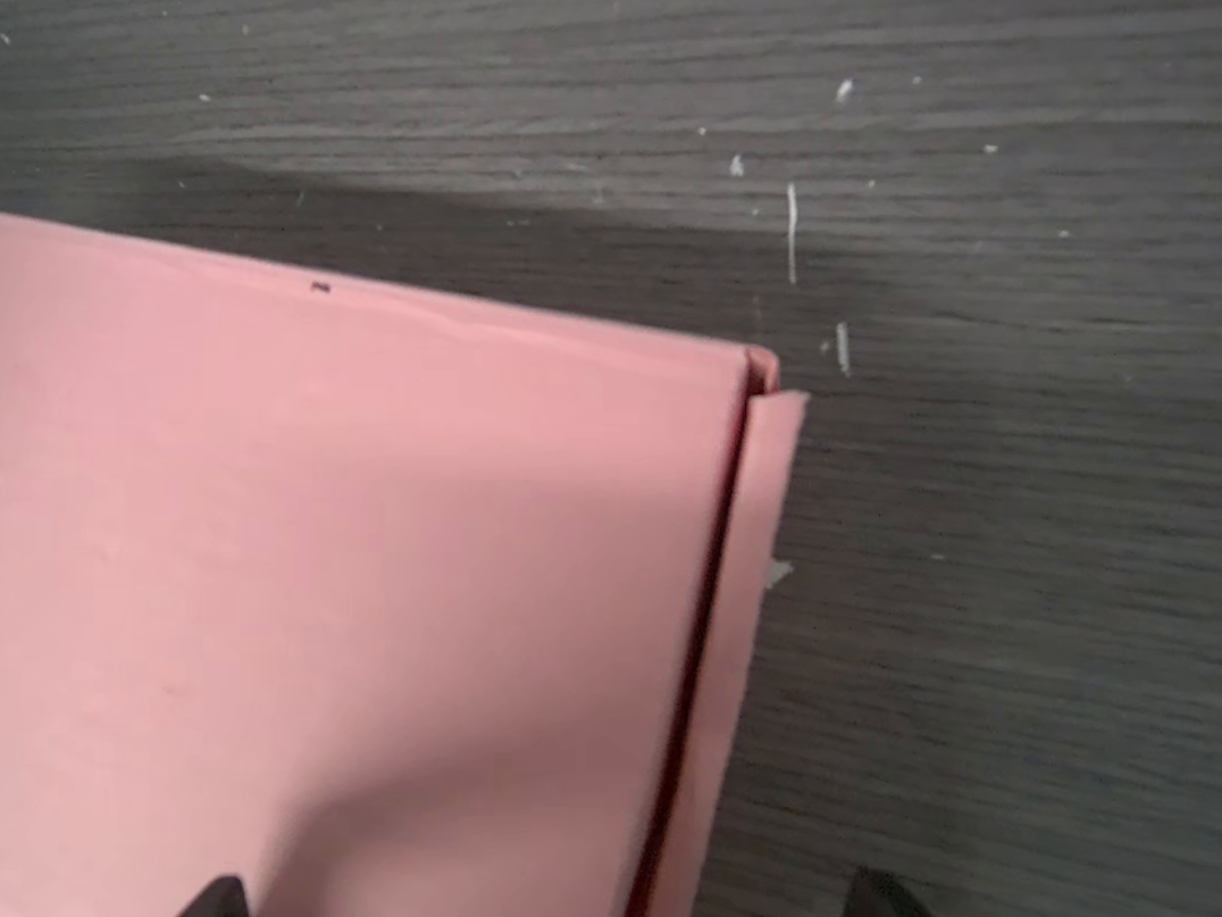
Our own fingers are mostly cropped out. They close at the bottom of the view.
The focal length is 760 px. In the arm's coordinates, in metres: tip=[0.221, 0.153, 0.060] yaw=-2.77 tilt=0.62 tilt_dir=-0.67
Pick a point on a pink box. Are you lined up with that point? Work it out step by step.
Pink box: pixel (296, 600)
Going straight down, the gripper lands at: (567, 911)
Error right in the image ≈ -0.038 m
Error up in the image ≈ 0.035 m
Image right, in the arm's axes = (cos(yaw), sin(yaw)) = (cos(-2.77), sin(-2.77)) = (-0.932, -0.363)
Image up, in the arm's axes = (-sin(yaw), cos(yaw)) = (0.363, -0.932)
Move = error right × image right + error up × image up = -0.038 × (-0.932, -0.363) + 0.035 × (0.363, -0.932) = (0.048, -0.019) m
Goal = tip + move = (0.221, 0.153) + (0.048, -0.019) = (0.269, 0.134) m
Length of the move = √(0.048² + (-0.019)²) = 0.052 m
Lined up (within 0.02 m)? 0.052 ≥ 0.02, so no
